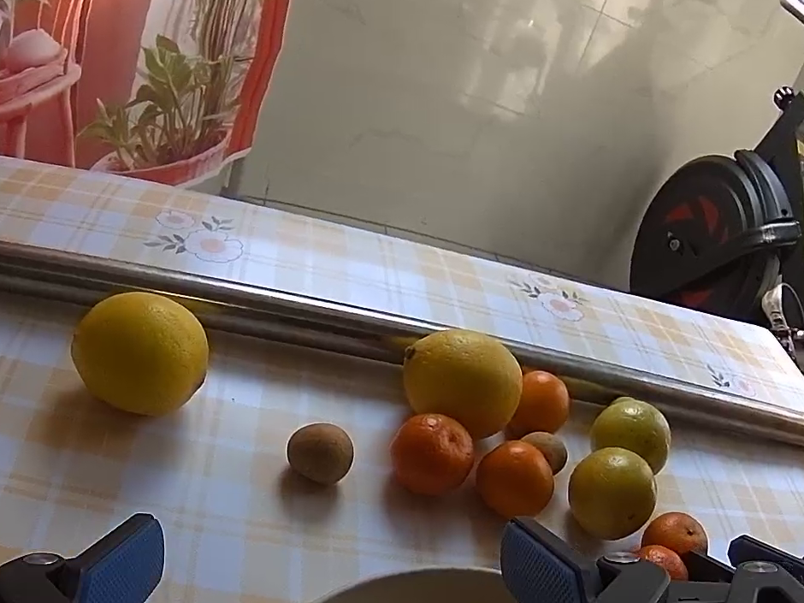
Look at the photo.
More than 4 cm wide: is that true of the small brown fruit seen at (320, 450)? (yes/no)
No
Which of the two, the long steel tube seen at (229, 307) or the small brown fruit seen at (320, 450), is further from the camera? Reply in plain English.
Ranking the long steel tube seen at (229, 307) and the small brown fruit seen at (320, 450) by depth, the farther comes out as the long steel tube.
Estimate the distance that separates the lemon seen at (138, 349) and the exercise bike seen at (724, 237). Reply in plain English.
In the real scene, the lemon seen at (138, 349) and the exercise bike seen at (724, 237) are separated by 123.7 cm, point to point.
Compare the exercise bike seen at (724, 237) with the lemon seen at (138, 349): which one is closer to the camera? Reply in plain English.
Between the lemon seen at (138, 349) and the exercise bike seen at (724, 237), the nearer to the camera turns out to be the lemon.
